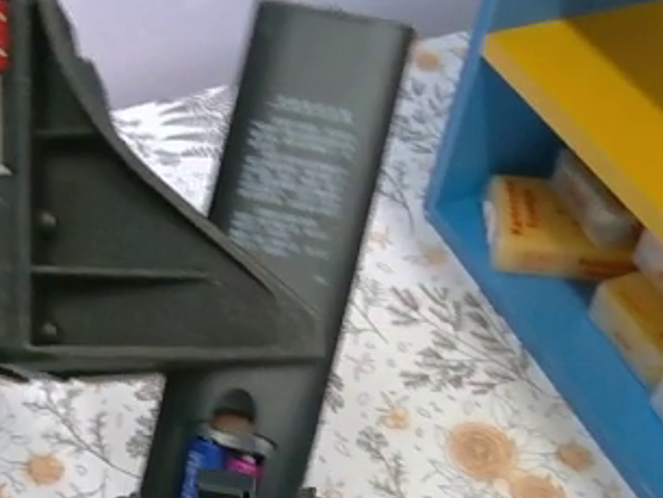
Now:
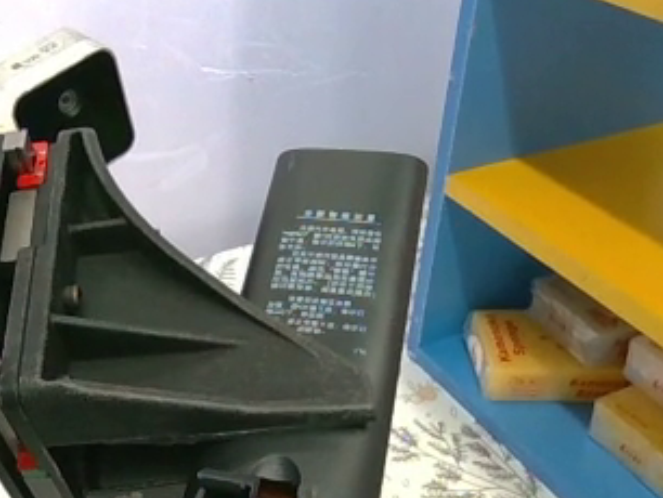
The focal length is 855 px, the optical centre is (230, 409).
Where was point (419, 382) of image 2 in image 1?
[429, 243]
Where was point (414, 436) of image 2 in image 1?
[417, 300]
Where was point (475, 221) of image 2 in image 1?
[506, 88]
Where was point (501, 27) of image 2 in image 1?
out of view
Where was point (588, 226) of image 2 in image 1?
[620, 109]
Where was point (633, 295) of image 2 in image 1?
[650, 195]
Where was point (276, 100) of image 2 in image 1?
out of view
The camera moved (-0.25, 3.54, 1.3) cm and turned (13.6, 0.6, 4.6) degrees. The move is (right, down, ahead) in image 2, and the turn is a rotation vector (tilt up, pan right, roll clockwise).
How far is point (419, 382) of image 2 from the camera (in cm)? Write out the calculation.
Same point in image 1: (429, 243)
Lens distortion: small
Without the rotation = (429, 243) rotated by (-13.6, -0.6, -4.6) degrees = (410, 433)
Disparity in y = 433 − 382 = 51 px
Pixels from centre = 433 − 409 = 24 px
Depth = (focal length × move down − pixels from centre × move ahead) / disparity = (855 × 3.54 − 24 × 1.3) / 51 = (3026.7 − 31.2) / 51 = 2995.5 / 51 = 58.7 cm
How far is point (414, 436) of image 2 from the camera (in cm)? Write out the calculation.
Same point in image 1: (417, 300)
Lens distortion: small
Without the rotation = (417, 300) rotated by (-13.6, -0.6, -4.6) degrees = (406, 489)
Disparity in y = 489 − 436 = 53 px
Pixels from centre = 489 − 409 = 80 px
Depth = (focal length × move down − pixels from centre × move ahead) / disparity = (855 × 3.54 − 80 × 1.3) / 53 = (3026.7 − 104) / 53 = 2922.7 / 53 = 55.1 cm
